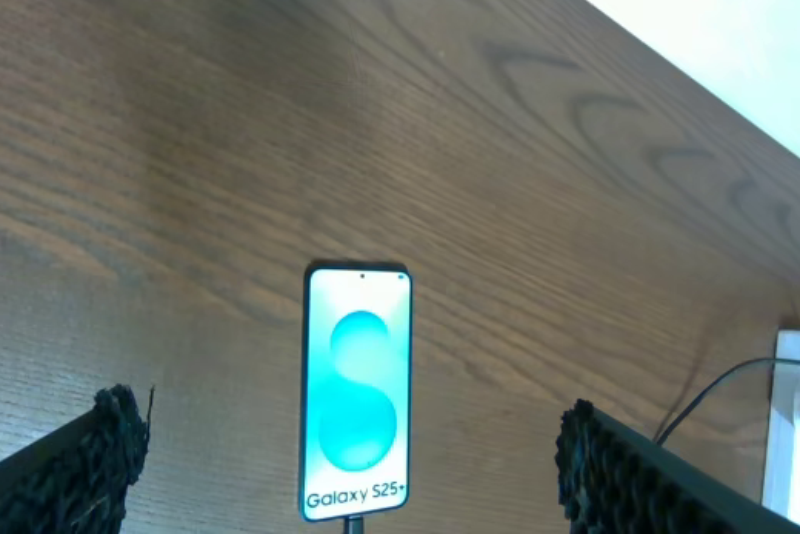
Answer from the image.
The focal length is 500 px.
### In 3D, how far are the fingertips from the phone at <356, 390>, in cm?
23.0 centimetres

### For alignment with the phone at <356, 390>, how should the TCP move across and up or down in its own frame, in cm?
0.3 centimetres right, 14.4 centimetres down

